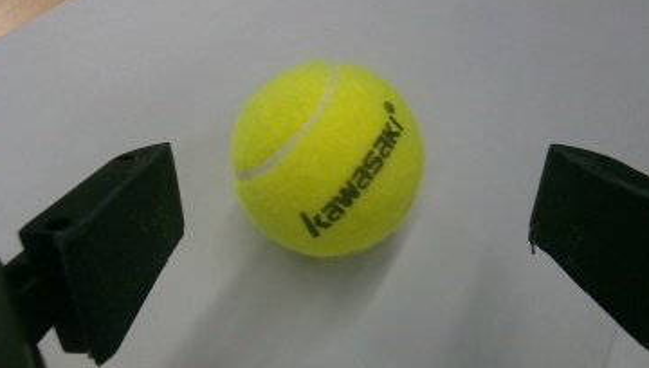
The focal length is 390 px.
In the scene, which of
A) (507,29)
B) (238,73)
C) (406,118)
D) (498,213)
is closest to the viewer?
(406,118)

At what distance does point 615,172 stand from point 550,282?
10.6cm

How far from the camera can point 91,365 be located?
0.414ft

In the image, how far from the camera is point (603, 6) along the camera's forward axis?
266 mm

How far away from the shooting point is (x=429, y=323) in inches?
5.80

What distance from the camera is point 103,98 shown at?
0.179 meters

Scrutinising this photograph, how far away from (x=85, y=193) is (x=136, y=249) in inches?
0.55

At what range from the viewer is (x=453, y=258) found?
0.531ft

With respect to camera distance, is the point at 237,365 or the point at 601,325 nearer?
the point at 237,365

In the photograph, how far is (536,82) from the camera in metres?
0.223

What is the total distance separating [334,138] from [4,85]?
0.535ft

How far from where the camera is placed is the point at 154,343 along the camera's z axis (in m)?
0.132

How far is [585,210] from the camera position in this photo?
0.078 meters

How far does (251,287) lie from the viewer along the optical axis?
14.6cm

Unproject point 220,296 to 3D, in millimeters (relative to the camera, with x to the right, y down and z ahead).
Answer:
(-38, 41, 142)

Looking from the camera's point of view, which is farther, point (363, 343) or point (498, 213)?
point (498, 213)

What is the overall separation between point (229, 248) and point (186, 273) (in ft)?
0.059

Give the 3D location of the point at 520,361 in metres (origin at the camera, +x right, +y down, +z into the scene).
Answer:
(0.074, 0.068, 0.145)

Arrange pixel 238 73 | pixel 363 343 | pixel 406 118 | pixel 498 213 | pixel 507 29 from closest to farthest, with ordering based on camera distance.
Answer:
pixel 406 118 < pixel 363 343 < pixel 498 213 < pixel 238 73 < pixel 507 29

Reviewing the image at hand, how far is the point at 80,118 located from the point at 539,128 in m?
0.224

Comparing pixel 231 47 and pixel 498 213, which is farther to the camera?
pixel 231 47

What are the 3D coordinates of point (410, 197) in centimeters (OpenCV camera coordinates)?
(2.7, 0.4, 12.4)

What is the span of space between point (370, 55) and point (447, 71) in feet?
0.146
